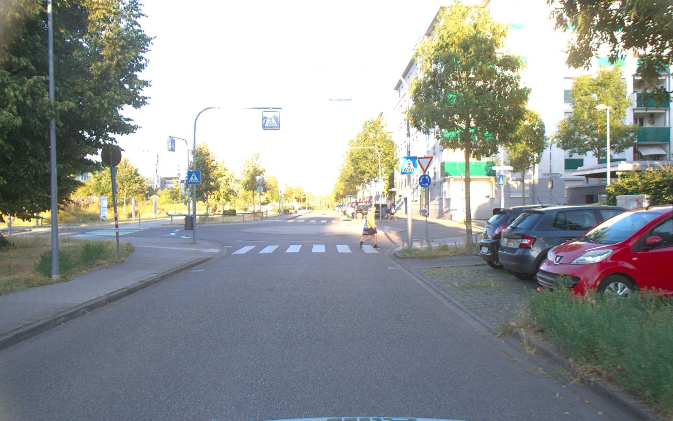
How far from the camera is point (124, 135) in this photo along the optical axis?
14585mm

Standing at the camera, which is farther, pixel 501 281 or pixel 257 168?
pixel 257 168

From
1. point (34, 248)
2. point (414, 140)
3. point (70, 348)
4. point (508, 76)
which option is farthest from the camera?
point (414, 140)

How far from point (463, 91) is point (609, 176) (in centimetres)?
670

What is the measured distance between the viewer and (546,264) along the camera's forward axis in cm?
901

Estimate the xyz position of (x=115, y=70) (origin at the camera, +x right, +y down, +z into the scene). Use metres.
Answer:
(-5.05, -2.90, 12.59)

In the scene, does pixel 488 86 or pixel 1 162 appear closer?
pixel 1 162

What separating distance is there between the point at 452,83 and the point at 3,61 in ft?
45.9

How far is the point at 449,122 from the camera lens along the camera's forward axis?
17.6m

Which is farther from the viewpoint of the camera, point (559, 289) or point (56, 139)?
point (56, 139)

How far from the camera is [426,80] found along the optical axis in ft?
64.8

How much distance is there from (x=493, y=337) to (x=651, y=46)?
152 inches

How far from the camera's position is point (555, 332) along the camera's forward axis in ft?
18.1

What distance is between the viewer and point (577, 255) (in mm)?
8140

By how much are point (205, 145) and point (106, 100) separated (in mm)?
34446

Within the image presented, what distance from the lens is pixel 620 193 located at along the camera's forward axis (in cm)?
1865

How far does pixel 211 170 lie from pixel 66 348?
4249cm

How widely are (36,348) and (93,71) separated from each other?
23.8 feet

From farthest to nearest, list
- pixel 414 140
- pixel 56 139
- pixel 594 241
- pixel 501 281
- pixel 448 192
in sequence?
pixel 414 140
pixel 448 192
pixel 56 139
pixel 501 281
pixel 594 241

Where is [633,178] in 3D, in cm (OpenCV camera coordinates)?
(955, -91, 1855)

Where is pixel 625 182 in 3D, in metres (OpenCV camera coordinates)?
(9.21, -0.77, 18.40)

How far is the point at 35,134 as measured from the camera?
1178 cm

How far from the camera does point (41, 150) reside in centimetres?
1280
